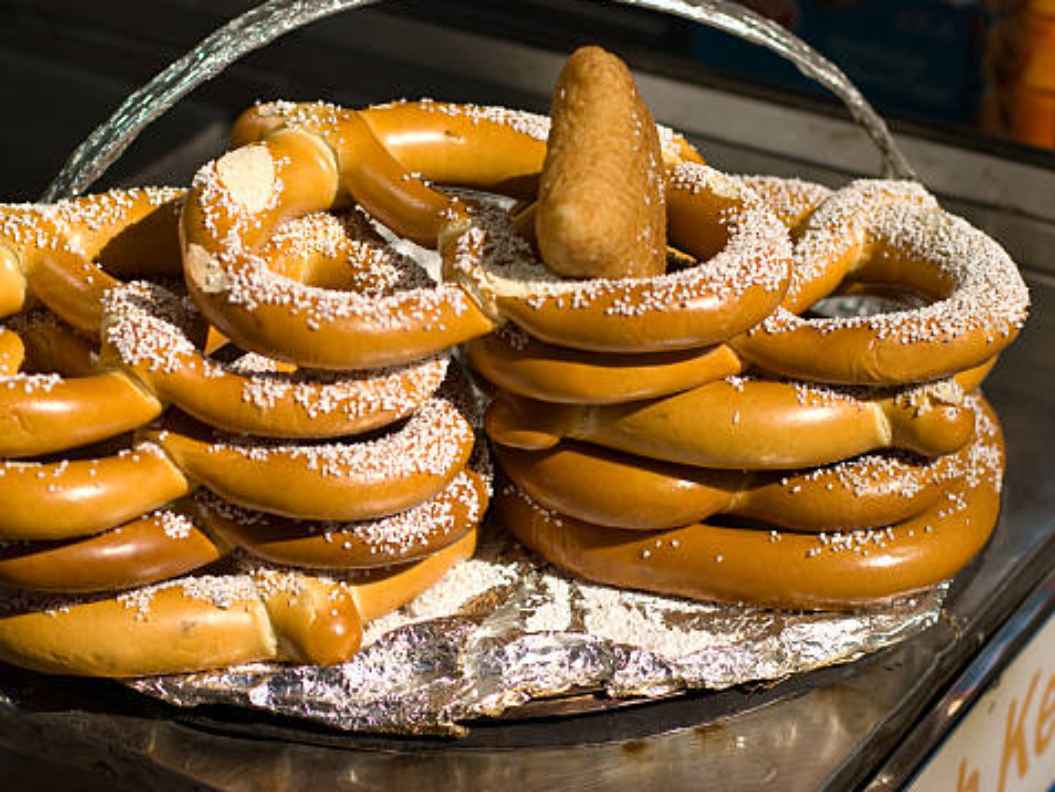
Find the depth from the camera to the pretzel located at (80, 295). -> 87.8 cm
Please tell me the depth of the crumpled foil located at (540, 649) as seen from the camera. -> 87.4 cm
